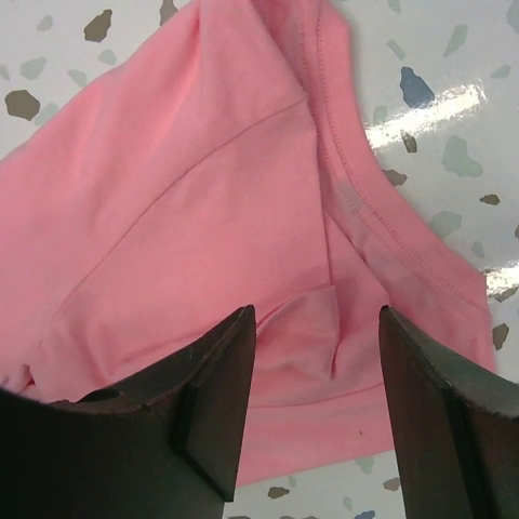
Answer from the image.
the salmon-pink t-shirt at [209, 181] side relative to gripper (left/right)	left
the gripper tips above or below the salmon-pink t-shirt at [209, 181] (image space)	below
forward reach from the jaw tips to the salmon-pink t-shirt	8.3 cm
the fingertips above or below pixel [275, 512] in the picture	above
